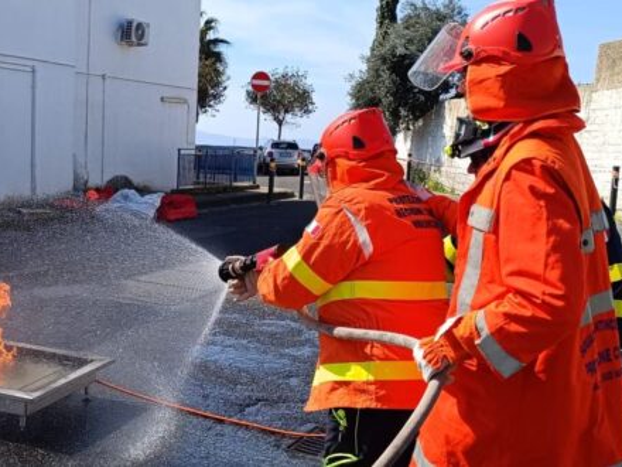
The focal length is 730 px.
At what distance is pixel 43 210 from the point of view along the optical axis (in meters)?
12.7

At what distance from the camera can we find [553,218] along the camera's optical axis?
1.76 meters

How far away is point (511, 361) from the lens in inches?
70.6

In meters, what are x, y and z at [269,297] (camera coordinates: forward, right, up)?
(2.67, -0.15, -0.23)

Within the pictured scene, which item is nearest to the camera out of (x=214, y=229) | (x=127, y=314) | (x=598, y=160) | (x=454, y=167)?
(x=127, y=314)

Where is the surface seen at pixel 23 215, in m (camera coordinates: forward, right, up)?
(12.30, -4.89, 0.30)

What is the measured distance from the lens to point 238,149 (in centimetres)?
2088

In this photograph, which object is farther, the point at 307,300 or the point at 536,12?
the point at 307,300

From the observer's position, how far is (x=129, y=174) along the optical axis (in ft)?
55.3

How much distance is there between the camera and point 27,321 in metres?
6.20

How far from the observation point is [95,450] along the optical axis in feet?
12.8

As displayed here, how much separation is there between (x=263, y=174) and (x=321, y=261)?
2739 centimetres

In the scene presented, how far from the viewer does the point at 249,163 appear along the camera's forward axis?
20.9 metres

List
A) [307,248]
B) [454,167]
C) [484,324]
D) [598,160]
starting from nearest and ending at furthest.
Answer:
[484,324]
[307,248]
[598,160]
[454,167]

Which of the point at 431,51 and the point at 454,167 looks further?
the point at 454,167

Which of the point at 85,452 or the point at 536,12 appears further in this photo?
the point at 85,452

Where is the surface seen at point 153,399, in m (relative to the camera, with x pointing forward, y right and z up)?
(4.64, -1.00, -1.06)

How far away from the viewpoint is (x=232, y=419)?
14.6 ft

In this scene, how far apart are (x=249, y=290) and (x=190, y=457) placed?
4.69ft

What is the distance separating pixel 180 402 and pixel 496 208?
3.33 metres

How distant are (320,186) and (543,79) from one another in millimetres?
1342

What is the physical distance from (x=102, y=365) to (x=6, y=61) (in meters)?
10.3

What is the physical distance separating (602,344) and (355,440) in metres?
1.01
